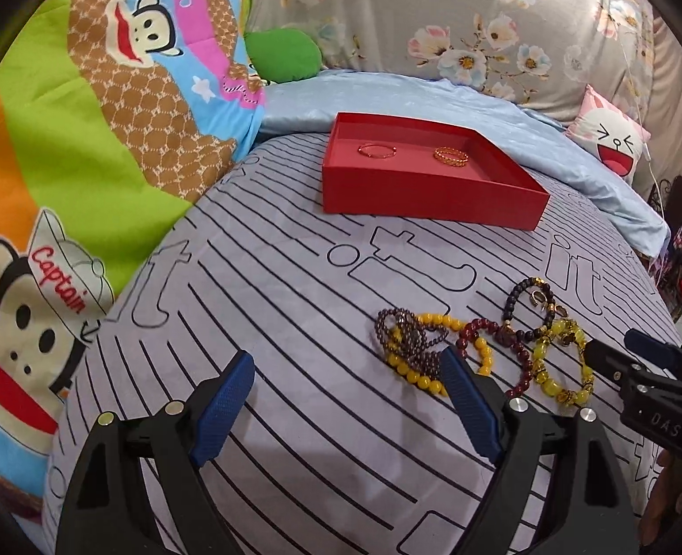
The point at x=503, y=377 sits 5.6 inches from the camera.
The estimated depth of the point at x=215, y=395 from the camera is 3.2 inches.
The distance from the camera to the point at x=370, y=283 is 7.7 inches.
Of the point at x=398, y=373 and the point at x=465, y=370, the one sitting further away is the point at x=398, y=373.
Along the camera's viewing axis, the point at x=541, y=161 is 15.2 inches out.
